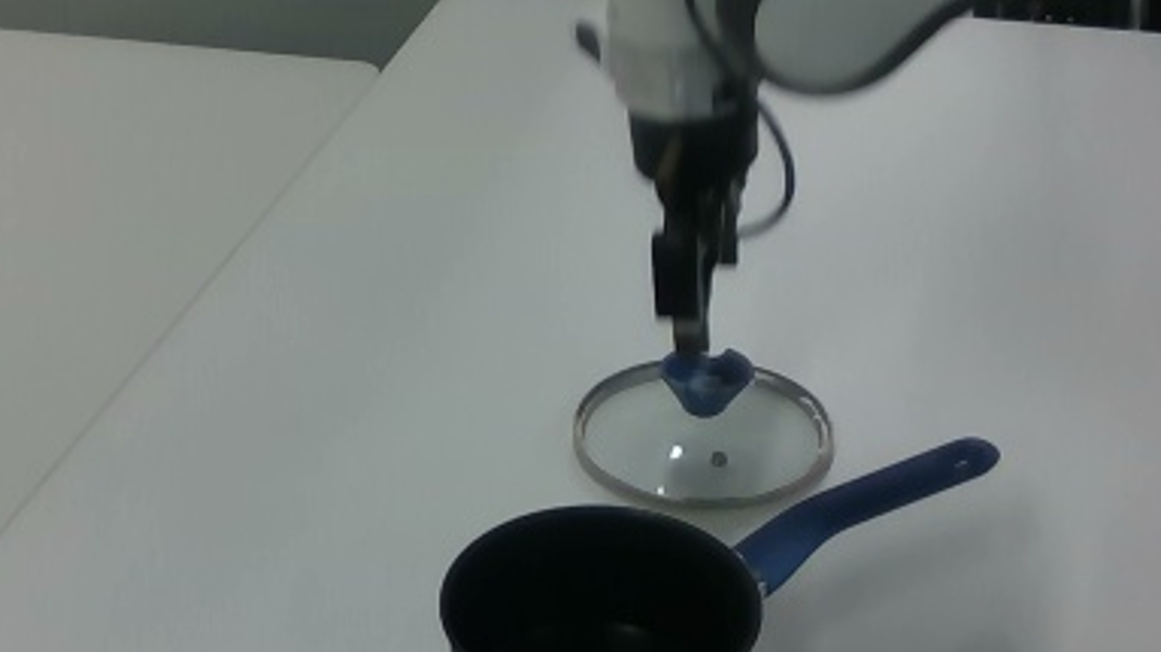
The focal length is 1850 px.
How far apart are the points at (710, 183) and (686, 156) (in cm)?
2.4
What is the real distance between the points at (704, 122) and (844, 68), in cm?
16.0
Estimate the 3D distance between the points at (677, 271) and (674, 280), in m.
0.006
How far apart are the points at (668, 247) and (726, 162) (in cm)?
5.9
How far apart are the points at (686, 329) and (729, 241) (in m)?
0.098
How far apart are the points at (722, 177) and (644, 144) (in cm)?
5.0
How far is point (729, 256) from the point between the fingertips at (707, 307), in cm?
4.5
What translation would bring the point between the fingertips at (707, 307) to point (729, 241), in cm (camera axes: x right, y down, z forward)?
1.6, -4.5, 1.2
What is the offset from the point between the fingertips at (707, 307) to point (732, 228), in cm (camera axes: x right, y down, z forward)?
1.7, -5.1, 0.4
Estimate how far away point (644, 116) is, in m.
1.079
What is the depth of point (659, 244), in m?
1.085
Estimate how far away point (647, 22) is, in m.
1.018
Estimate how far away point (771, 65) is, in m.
0.919
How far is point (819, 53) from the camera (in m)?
0.901
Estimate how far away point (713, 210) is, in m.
1.115
